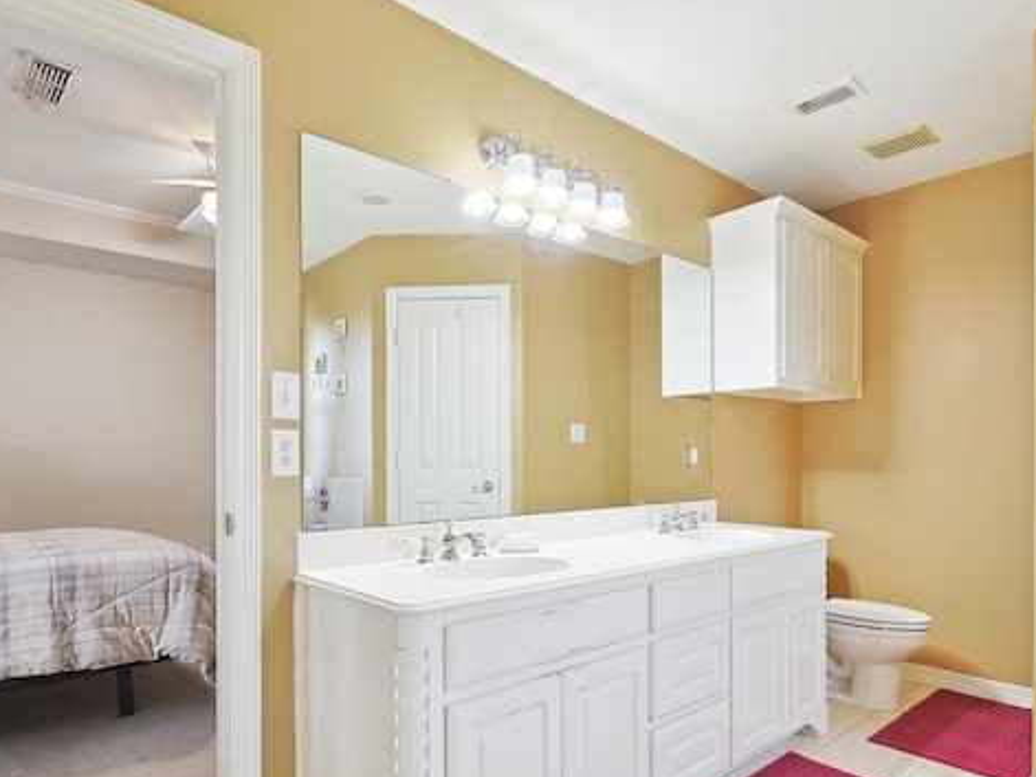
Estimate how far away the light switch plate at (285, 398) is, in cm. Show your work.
Endpoints: (285, 371), (285, 420)
Physical span ≈ 13.1 cm
Apparent span = 420 - 371 = 49 px
Focal length ≈ 660 px
Distance from the camera = focal length · physical span / apparent span = 660 · 13.1 / 49 = 176.4 cm
